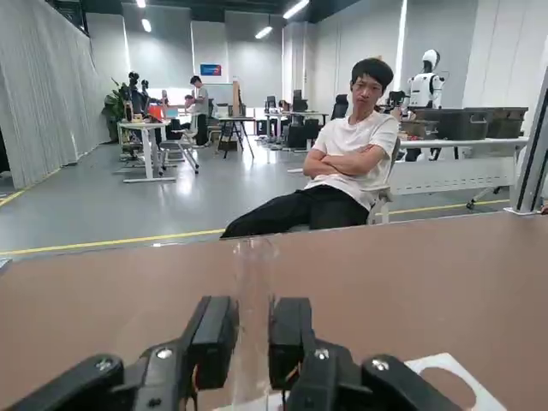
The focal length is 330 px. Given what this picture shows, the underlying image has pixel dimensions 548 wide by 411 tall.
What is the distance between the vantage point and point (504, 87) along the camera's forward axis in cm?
369.0

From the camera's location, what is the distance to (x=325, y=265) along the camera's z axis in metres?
0.548

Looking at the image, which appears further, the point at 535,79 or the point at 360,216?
the point at 535,79

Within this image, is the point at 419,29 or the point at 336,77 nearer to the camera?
the point at 419,29

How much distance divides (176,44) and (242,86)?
1.503 m

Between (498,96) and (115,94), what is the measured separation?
21.625 feet

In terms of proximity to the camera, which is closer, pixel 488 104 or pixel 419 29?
pixel 488 104

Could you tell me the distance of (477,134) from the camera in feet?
8.158

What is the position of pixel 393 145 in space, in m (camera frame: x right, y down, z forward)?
(0.560, -0.303, 1.585)

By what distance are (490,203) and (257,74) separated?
5139 millimetres

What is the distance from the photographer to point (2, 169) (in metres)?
4.612

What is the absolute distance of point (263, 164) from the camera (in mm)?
5582

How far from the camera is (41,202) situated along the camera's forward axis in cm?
350.0

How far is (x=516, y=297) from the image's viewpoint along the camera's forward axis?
0.461 metres

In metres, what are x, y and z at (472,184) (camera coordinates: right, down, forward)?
(1.617, -0.203, 2.720)

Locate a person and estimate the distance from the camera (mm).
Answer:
(339,168), 1607 mm

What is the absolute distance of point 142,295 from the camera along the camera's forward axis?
0.457 m

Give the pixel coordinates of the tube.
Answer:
[251, 291]

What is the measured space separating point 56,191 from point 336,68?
220.14 inches
